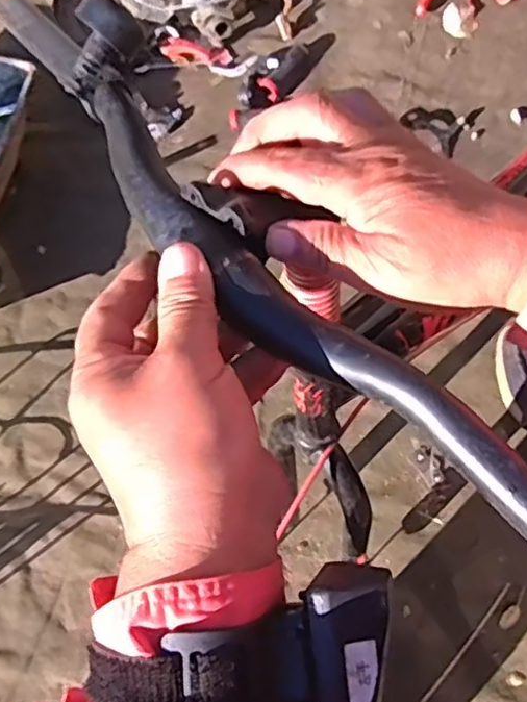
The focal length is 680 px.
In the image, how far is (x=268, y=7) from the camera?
3.748 feet

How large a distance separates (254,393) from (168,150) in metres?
0.845

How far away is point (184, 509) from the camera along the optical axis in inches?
9.67

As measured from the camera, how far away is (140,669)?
0.228 metres

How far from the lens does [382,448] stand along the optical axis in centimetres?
86.6

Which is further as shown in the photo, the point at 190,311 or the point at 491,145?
the point at 491,145

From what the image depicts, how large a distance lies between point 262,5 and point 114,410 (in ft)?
3.448

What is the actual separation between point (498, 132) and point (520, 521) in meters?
0.914

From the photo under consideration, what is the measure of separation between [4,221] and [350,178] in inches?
34.46

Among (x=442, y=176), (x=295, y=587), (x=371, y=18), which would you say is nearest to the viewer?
(x=442, y=176)

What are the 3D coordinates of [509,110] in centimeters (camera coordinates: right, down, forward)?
(37.3, -36.0, 102.8)

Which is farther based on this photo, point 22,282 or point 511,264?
point 22,282

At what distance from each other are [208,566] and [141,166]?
0.651 feet

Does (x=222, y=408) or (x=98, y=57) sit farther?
(x=98, y=57)

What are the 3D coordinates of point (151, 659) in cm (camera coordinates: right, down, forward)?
(-3.8, 10.5, 22.8)

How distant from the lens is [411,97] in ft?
3.496

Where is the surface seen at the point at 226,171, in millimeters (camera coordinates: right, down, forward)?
(-16, -83, 329)

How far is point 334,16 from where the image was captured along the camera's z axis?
1.140 m

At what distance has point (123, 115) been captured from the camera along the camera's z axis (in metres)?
0.368

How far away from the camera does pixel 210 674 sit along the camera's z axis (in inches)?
8.81

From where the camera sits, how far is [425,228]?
0.947 ft

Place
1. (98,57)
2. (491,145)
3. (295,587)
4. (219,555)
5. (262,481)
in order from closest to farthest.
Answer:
(219,555) → (262,481) → (98,57) → (295,587) → (491,145)

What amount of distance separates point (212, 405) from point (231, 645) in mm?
86
